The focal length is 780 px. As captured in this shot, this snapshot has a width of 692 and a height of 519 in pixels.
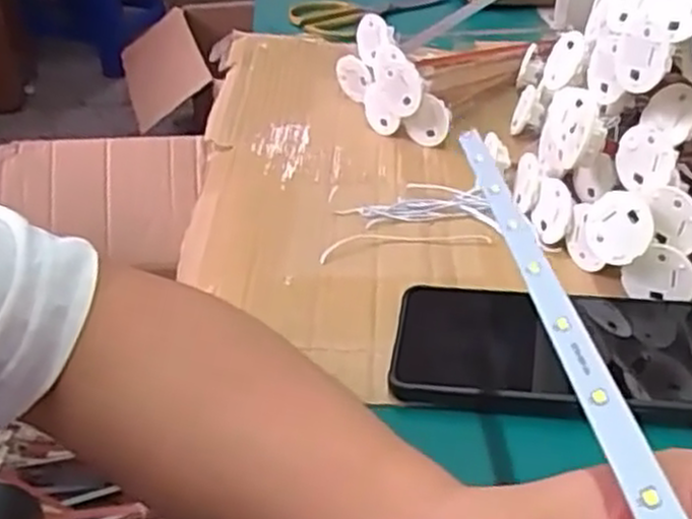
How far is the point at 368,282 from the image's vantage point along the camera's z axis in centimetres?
44.8

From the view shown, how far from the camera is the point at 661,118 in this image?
42.9 cm

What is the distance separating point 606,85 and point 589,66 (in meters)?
0.020

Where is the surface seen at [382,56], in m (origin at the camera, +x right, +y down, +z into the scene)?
(0.029, -0.158, 0.606)

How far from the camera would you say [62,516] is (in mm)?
1014

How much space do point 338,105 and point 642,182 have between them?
28.7 centimetres

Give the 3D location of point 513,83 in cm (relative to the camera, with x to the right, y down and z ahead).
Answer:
(14.4, -15.2, 65.9)

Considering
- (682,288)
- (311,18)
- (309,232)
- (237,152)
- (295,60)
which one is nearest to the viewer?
(682,288)

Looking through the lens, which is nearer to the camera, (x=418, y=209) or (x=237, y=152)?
(x=418, y=209)

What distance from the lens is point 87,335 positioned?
0.341 metres

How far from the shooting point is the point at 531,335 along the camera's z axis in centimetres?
38.9

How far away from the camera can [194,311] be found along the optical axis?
0.339 meters

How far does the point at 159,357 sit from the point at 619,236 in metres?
0.240

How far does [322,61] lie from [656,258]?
373mm

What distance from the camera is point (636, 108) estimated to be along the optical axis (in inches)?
17.85

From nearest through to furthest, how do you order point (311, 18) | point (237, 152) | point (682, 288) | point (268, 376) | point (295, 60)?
1. point (268, 376)
2. point (682, 288)
3. point (237, 152)
4. point (295, 60)
5. point (311, 18)

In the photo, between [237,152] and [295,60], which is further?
[295,60]

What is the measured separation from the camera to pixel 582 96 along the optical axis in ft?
1.508

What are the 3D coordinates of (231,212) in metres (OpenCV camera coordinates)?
(-0.073, -0.031, 0.523)

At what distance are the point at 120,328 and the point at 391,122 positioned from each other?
0.301m

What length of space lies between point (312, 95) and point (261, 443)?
43.1 cm

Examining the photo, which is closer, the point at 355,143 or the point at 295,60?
the point at 355,143

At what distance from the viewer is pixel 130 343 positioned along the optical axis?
33.0 centimetres
